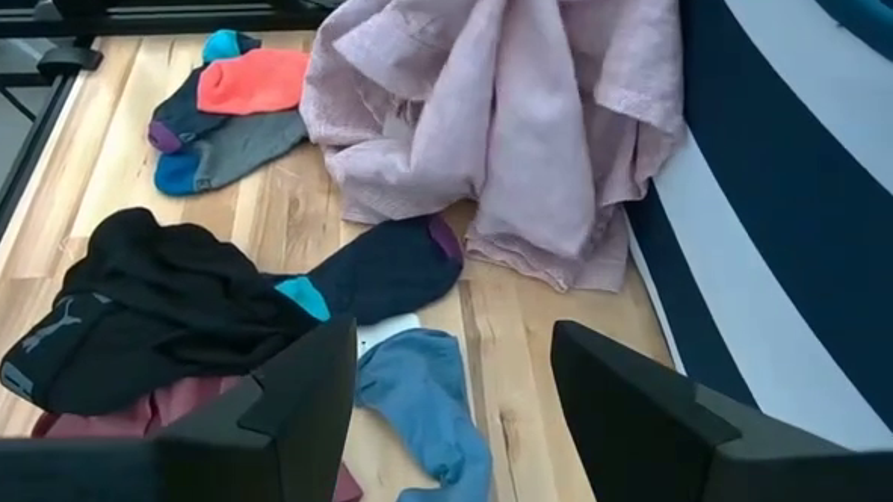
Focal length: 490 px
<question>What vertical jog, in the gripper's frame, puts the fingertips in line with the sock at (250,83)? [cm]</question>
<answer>up by 4.5 centimetres</answer>
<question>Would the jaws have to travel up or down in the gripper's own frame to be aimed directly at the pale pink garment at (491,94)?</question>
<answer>up</answer>
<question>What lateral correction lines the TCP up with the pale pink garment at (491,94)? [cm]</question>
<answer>right by 3.9 centimetres</answer>
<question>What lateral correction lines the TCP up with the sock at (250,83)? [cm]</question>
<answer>left by 16.4 centimetres</answer>
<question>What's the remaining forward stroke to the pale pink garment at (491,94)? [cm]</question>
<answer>22.7 centimetres</answer>
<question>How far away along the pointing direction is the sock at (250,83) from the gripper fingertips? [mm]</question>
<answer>394 millimetres</answer>
